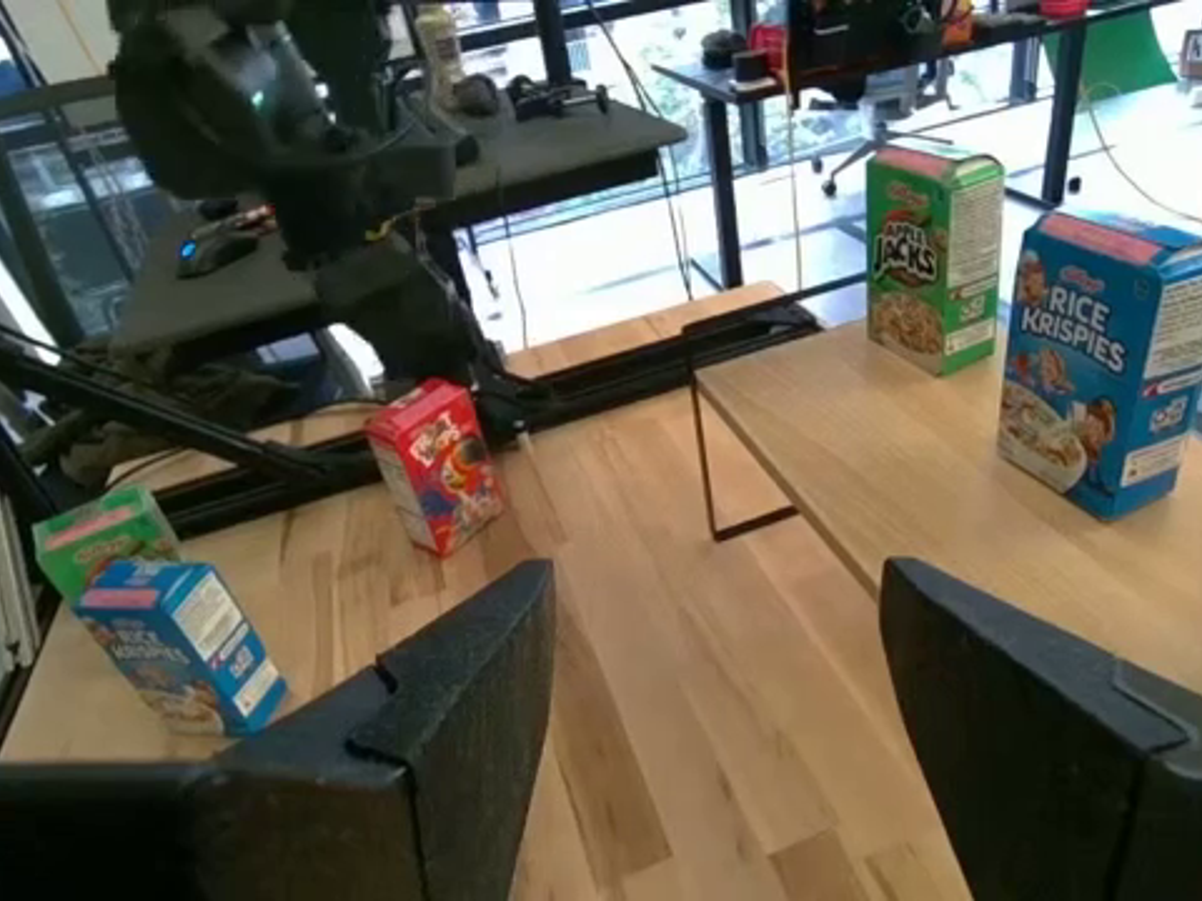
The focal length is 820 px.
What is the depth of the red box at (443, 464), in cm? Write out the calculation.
Actual span ≈ 8.0 cm
Edges: (389, 485), (485, 449)
Apparent span = sqrt((485 - 389)^2 + (485 - 449)^2) = 103 px
Depth = focal length * actual span / apparent span = 820 * 8.0 / 103 = 63.7 cm
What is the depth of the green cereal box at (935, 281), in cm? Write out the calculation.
Actual span ≈ 13.2 cm
Edges: (935, 146), (935, 374)
Apparent span = 374 - 146 = 228 px
Depth = focal length * actual span / apparent span = 820 * 13.2 / 228 = 47.5 cm
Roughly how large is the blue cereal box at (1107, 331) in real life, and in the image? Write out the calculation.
Actual span ≈ 12.7 cm
Edges: (1064, 494), (1138, 221)
Apparent span = sqrt((1138 - 1064)^2 + (494 - 221)^2) = 283 px
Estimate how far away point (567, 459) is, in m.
0.752
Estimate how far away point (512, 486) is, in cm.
73.0
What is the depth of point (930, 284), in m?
0.469
